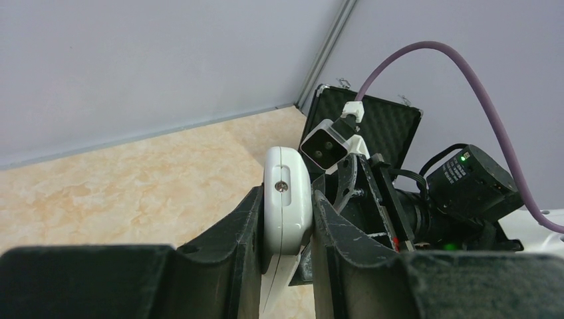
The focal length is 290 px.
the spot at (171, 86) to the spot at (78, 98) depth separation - 0.114 m
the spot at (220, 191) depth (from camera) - 0.578 m
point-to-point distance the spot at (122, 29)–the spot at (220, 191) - 0.325 m
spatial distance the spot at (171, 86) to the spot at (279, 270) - 0.559 m
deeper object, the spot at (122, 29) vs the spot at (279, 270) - The spot at (122, 29)
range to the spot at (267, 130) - 0.791 m
